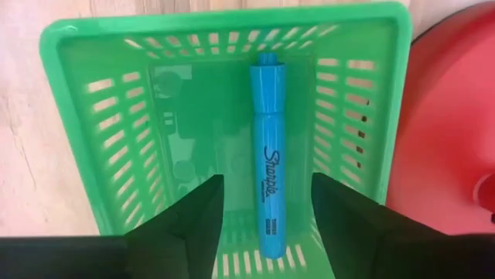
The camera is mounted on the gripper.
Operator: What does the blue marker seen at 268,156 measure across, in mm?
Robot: 16 mm.
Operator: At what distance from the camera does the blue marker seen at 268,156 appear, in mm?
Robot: 131 mm.
